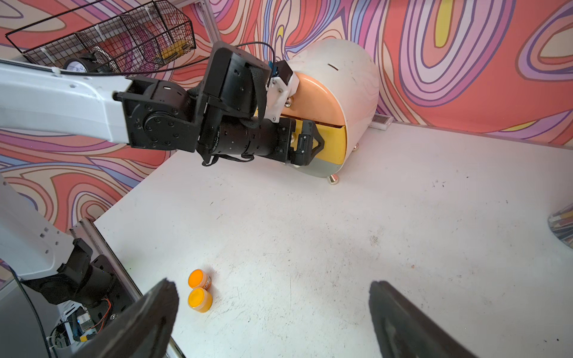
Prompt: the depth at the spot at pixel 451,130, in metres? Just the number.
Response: 0.531

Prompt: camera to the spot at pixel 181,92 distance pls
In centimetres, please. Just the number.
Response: 25.1

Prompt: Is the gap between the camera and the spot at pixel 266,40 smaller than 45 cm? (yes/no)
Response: no

